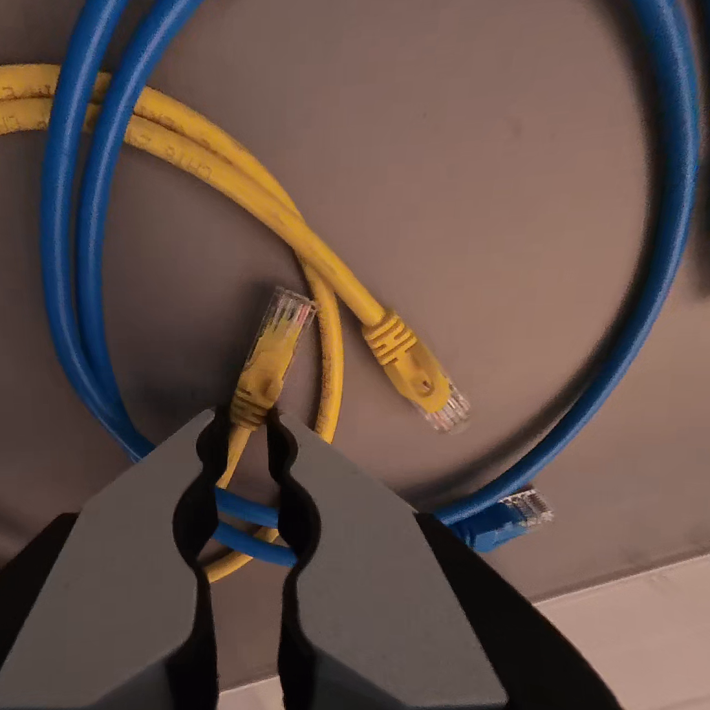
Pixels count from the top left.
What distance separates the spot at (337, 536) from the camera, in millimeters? around 87 mm
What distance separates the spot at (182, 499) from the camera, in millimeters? around 92 mm
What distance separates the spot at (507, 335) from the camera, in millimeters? around 162 mm
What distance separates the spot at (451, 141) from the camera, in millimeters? around 142 mm
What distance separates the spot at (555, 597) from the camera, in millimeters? around 203 mm
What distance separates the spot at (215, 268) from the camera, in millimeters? around 137 mm
